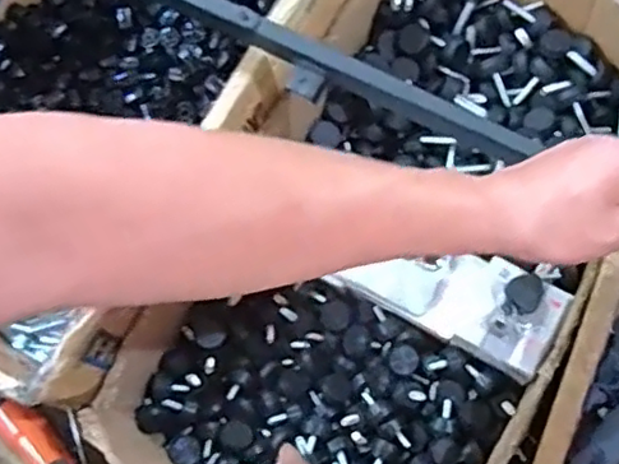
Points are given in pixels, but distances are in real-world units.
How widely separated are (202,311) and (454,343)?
0.802 feet

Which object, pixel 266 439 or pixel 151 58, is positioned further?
pixel 151 58

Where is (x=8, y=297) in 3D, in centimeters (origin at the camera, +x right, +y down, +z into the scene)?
(-13.1, 3.1, 35.1)

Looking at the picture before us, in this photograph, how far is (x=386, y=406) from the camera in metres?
0.661

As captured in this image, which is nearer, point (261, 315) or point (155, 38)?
point (261, 315)

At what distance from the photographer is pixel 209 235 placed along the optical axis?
38.2cm

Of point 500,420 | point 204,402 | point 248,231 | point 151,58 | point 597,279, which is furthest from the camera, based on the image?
point 151,58

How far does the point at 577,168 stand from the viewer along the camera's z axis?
434 millimetres

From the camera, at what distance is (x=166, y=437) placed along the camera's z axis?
0.712 m

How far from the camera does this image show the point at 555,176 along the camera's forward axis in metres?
0.432

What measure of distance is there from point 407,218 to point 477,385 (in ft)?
0.947

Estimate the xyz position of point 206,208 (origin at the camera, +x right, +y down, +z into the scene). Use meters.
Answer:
(-0.048, -0.010, 0.368)

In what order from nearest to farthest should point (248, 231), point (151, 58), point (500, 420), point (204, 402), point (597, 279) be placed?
1. point (248, 231)
2. point (597, 279)
3. point (500, 420)
4. point (204, 402)
5. point (151, 58)

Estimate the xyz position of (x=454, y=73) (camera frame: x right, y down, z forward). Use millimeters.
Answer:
(152, -163, 770)

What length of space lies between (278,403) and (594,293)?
1.026 ft

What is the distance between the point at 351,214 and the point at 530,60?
1.396 feet

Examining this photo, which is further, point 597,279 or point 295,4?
point 295,4

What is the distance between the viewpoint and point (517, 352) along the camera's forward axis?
610 millimetres

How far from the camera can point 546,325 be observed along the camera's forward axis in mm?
616

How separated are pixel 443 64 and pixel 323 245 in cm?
41.4

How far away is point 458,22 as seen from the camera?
772mm

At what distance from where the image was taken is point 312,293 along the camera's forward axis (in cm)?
72.9

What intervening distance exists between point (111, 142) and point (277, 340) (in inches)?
15.18
